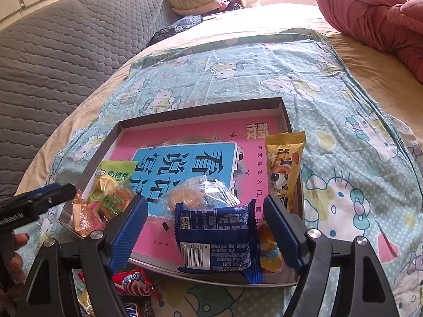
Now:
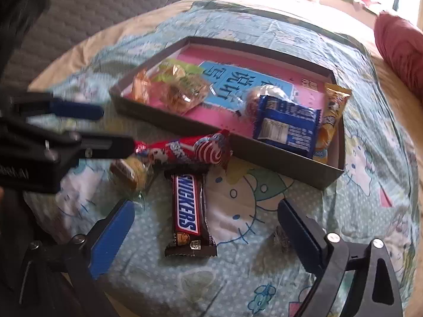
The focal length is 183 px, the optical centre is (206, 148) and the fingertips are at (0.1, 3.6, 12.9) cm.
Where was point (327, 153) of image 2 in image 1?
[279, 251]
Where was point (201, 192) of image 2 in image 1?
out of view
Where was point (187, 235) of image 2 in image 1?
out of view
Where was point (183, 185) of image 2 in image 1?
[129, 315]
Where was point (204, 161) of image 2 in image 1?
[136, 295]
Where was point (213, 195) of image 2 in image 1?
out of view
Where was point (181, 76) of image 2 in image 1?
[110, 189]
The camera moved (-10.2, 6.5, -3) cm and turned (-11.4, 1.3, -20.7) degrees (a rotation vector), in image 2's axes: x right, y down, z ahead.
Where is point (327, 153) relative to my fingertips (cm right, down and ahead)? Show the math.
Match in image 1: (279, 251)
Lens distortion: too large to triangulate
Depth ≈ 16.4 cm
Right of the camera ≈ 12.9 cm
Down from the camera ≈ 0.5 cm
From the fingertips = (right, down, depth) − fingertips = (12.9, 0.5, 16.4) − (0.1, 3.6, 12.9) = (12.8, -3.1, 3.5) cm
Between the fingers? no
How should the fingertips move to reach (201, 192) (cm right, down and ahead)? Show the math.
Match in image 1: out of view, so can't triangulate
Depth ≈ 15.7 cm
Right of the camera = (x − centre x) × depth ÷ focal length = (201 − 206) × 15.7 ÷ 183 = -0.4 cm
Down from the camera = (y − centre y) × depth ÷ focal length = (192 − 148) × 15.7 ÷ 183 = 3.8 cm
From the fingertips = (right, down, depth) − fingertips = (-0.4, 3.8, 15.7) − (0.1, 3.6, 12.9) = (-0.5, 0.2, 2.8) cm
Between the fingers? no
